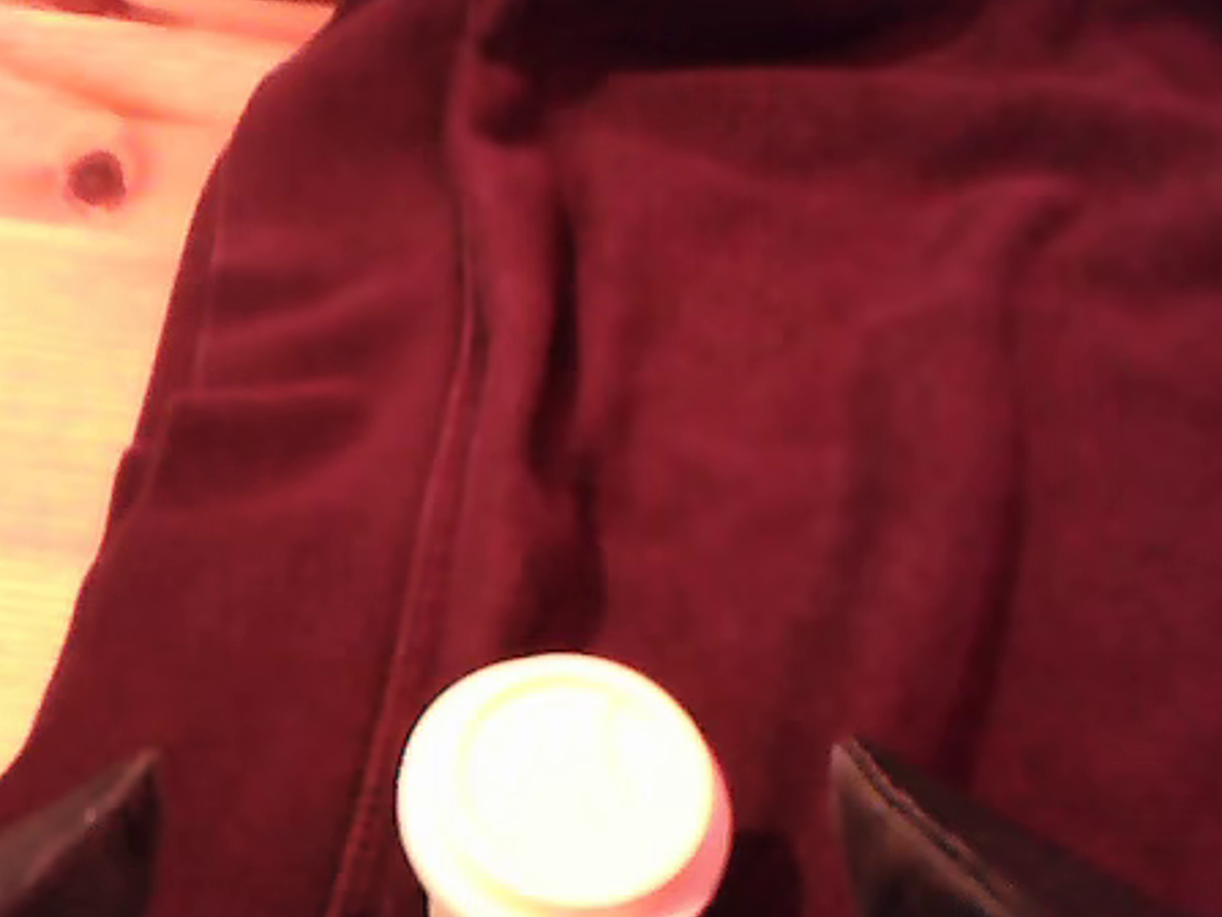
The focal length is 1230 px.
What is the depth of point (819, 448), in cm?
23.5
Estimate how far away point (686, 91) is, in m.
0.309
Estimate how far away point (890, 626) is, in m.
0.200
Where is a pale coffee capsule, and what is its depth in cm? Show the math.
Position in the image: (560, 831)
Edges: (419, 875), (724, 781)
Apparent span = sqrt((724 - 419)^2 + (875 - 781)^2) = 319 px
Actual span: about 3.5 cm
Distance = focal length * actual span / apparent span = 1230 * 3.5 / 319 = 13.5 cm
